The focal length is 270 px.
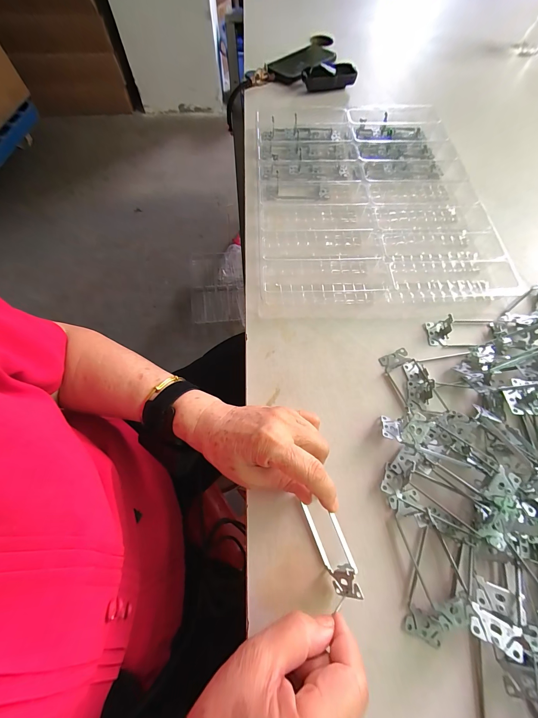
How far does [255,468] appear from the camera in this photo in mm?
249

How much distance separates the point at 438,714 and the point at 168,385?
367 mm

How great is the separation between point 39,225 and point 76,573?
72.36 inches

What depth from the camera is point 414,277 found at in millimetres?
392

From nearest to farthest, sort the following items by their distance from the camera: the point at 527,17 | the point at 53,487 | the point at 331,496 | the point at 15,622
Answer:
1. the point at 15,622
2. the point at 53,487
3. the point at 331,496
4. the point at 527,17

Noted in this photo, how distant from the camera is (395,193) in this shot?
1.471ft

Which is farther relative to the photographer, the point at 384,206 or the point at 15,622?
the point at 384,206

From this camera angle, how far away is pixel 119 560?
0.218 m

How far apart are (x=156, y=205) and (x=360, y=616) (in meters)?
1.768

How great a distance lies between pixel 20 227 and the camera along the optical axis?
1.391m

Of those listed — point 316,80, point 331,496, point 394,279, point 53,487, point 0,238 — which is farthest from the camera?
point 0,238

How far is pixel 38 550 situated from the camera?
167mm

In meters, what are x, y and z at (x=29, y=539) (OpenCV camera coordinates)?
(-0.145, 0.109, 0.165)

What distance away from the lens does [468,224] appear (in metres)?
0.418

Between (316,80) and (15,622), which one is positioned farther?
(316,80)

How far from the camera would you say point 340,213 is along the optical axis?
0.425 metres

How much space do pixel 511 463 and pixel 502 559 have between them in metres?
0.092

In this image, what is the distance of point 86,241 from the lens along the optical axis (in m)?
1.427

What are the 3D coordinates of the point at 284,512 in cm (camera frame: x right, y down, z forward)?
(1.5, 15.5, 27.5)

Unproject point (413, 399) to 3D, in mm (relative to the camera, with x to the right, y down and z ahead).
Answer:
(170, 48, 320)

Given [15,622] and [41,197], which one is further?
[41,197]

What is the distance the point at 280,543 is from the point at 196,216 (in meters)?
1.606

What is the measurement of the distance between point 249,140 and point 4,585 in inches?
27.32
